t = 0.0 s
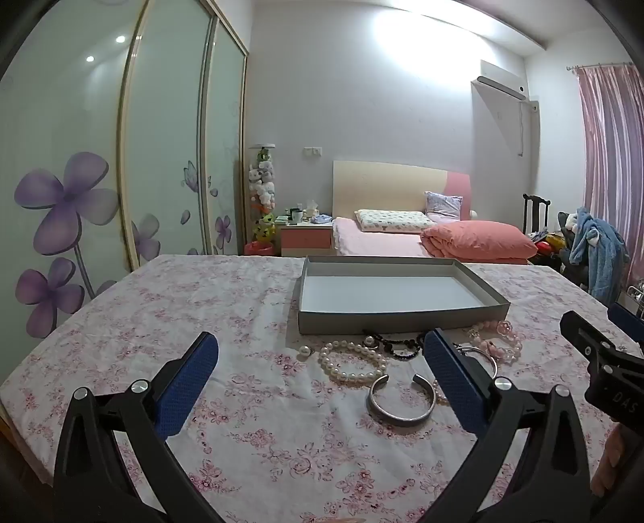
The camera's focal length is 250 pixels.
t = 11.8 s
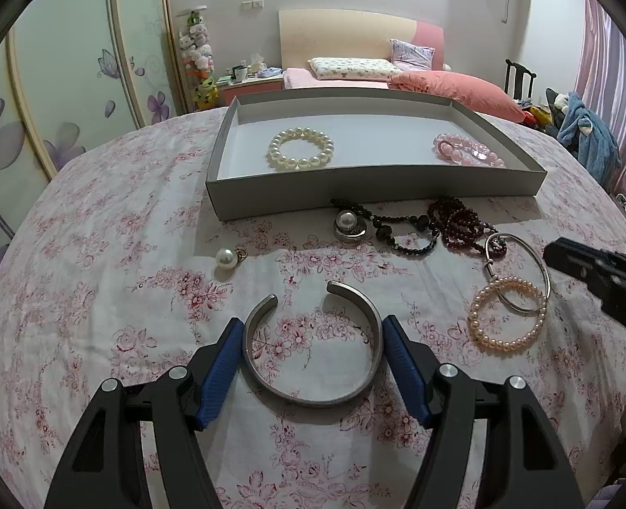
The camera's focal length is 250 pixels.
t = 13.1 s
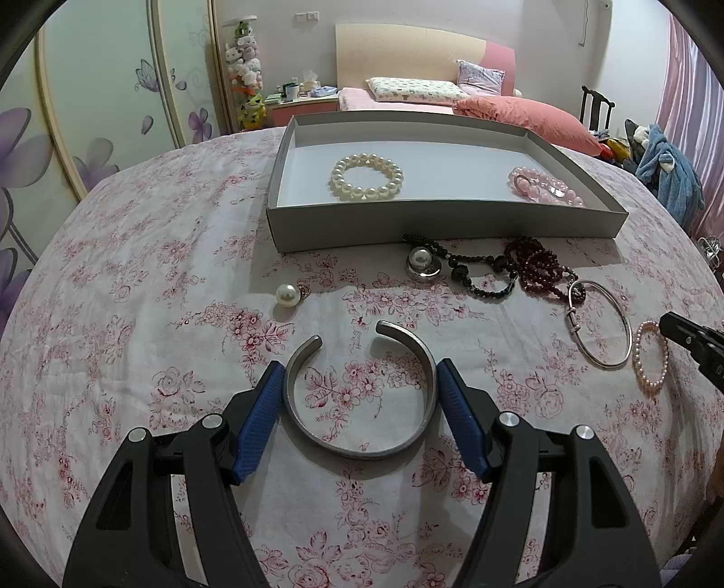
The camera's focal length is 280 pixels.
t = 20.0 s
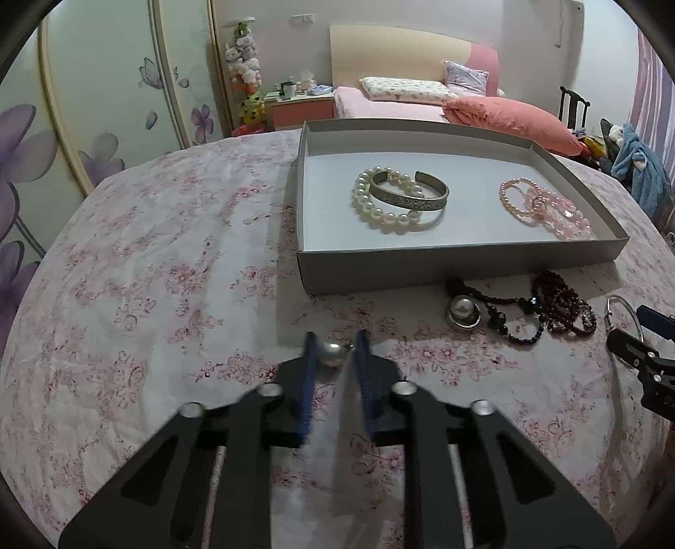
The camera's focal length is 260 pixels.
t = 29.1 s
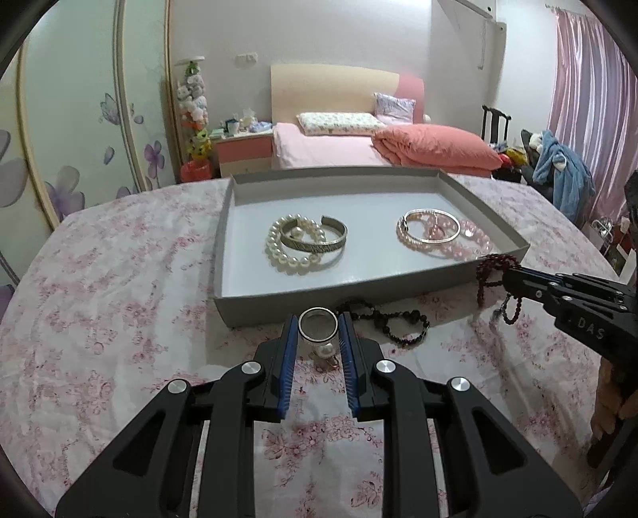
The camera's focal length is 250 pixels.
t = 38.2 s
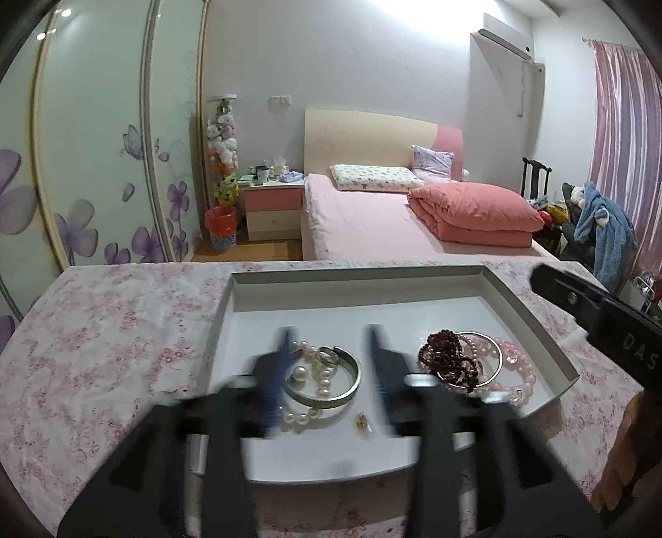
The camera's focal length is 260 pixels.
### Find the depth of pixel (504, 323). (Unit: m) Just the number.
0.252

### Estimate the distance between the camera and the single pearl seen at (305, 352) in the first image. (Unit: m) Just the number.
0.267

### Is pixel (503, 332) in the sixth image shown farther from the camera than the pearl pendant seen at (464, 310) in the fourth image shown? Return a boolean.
True

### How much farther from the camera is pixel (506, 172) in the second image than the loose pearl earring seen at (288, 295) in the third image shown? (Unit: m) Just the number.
0.025

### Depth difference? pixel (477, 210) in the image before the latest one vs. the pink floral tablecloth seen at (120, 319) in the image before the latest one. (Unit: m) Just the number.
0.126

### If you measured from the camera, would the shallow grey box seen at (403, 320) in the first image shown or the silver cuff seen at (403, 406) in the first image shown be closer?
silver cuff

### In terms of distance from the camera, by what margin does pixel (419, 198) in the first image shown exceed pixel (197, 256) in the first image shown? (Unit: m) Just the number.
1.685

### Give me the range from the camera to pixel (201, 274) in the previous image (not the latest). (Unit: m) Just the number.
0.207

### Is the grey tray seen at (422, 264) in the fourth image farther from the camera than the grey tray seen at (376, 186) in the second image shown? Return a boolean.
False

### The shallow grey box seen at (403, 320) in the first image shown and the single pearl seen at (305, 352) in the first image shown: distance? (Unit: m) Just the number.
0.128

